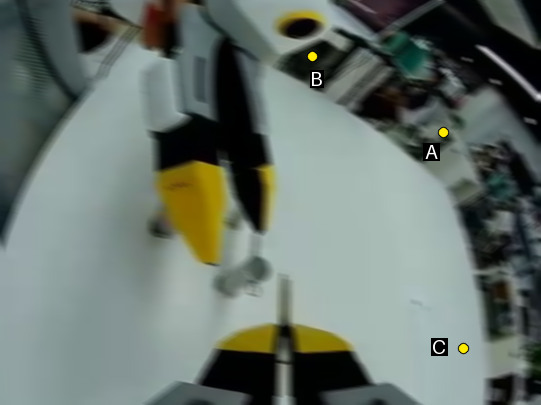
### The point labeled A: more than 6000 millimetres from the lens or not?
no

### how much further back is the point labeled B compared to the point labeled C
1547 millimetres

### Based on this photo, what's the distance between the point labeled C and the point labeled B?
2319 millimetres

